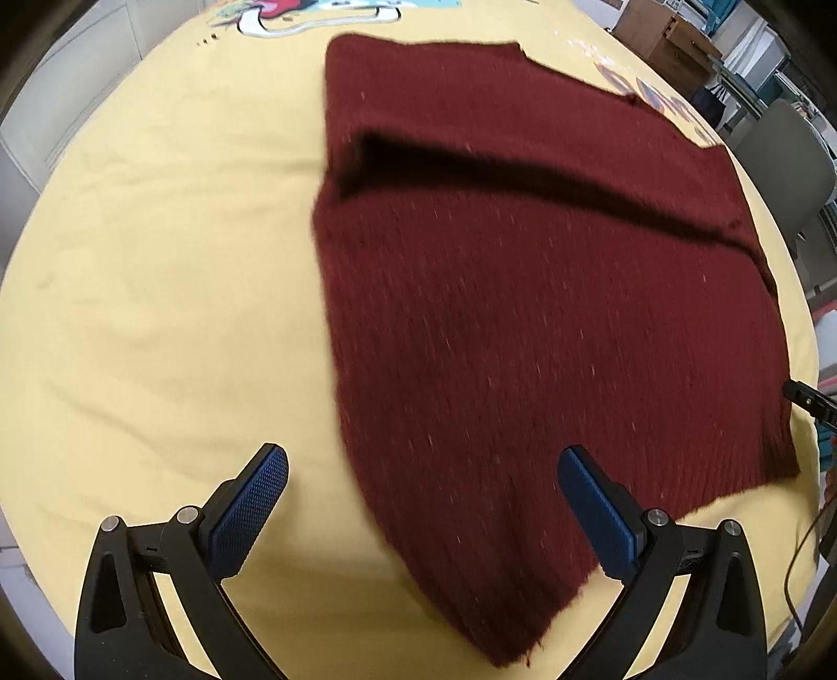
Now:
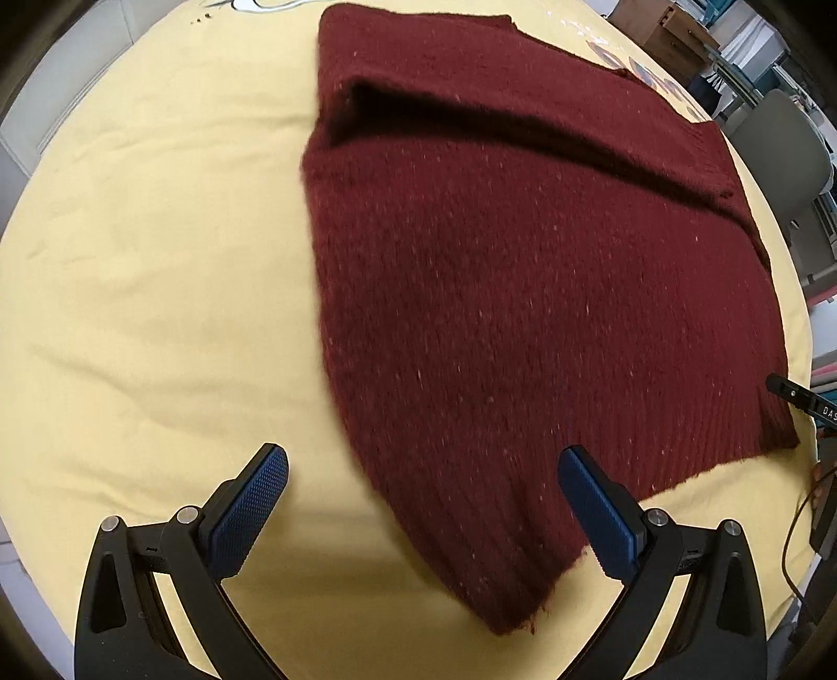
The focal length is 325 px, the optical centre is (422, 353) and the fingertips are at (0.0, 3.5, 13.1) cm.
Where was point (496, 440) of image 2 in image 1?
[501, 496]
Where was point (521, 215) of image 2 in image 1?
[532, 274]
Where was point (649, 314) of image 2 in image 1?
[655, 367]
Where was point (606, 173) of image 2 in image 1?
[616, 217]
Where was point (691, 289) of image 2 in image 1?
[697, 334]
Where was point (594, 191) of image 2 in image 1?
[604, 239]
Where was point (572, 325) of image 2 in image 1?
[578, 387]
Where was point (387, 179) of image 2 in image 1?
[398, 240]
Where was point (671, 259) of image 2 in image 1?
[678, 305]
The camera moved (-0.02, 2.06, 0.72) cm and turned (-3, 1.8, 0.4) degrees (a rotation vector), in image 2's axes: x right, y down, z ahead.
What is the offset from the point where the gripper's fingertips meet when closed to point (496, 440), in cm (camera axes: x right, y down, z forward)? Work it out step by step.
Same point in image 1: (501, 496)
Lens distortion: too large to triangulate
Estimated depth ≈ 12.1 cm
Right of the camera ≈ 2.9 cm
Down from the camera ≈ 3.4 cm
From the fingertips = (right, down, depth) − fingertips = (2.9, 3.4, 12.1) − (0.0, 3.5, 13.1) = (2.9, -0.1, -1.0) cm
Is that point where the fingertips would close? maybe
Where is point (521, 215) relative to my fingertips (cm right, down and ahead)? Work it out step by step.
Same point in image 1: (532, 274)
Lens distortion: too large to triangulate
Estimated depth ≈ 14.3 cm
Right of the camera ≈ 4.8 cm
Down from the camera ≈ -6.7 cm
From the fingertips = (right, down, depth) − fingertips = (4.8, -6.7, 14.3) − (0.0, 3.5, 13.1) = (4.8, -10.2, 1.2) cm
Is that point where the fingertips would close? no
